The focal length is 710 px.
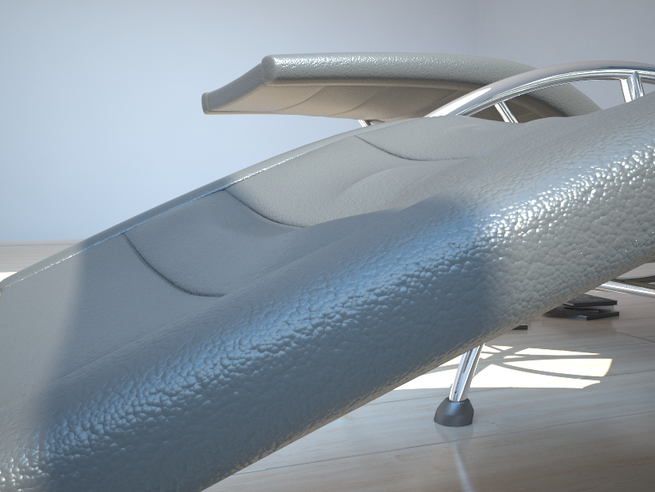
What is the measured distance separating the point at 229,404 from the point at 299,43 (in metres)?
6.27

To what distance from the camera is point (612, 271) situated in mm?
298

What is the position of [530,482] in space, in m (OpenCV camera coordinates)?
(0.31, 0.36, 1.09)

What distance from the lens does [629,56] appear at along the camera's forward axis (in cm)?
514

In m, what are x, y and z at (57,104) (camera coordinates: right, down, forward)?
(-2.11, -1.11, 5.55)

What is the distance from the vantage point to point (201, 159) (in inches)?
236

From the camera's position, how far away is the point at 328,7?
6.32 m

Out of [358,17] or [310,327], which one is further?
[358,17]

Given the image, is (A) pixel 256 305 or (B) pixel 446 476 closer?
(A) pixel 256 305

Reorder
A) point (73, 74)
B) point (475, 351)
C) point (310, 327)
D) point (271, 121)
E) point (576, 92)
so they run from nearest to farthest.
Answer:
point (310, 327) < point (475, 351) < point (576, 92) < point (73, 74) < point (271, 121)

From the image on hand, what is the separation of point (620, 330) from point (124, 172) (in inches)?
175

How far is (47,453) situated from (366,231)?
0.15 metres

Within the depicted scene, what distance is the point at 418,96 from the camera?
1.49 m

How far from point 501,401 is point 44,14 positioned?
5.17 meters

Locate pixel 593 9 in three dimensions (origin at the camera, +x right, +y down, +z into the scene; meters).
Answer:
(2.08, -1.84, 5.46)

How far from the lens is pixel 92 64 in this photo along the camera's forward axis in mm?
5623

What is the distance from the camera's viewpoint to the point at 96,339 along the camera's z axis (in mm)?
373

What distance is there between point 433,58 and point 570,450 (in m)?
0.75

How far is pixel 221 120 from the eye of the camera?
19.8 ft

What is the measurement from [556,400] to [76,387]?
4.61 feet

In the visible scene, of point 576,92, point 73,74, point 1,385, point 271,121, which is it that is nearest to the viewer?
point 1,385

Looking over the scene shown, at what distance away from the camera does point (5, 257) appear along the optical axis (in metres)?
4.59

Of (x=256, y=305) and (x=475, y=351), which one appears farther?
(x=475, y=351)
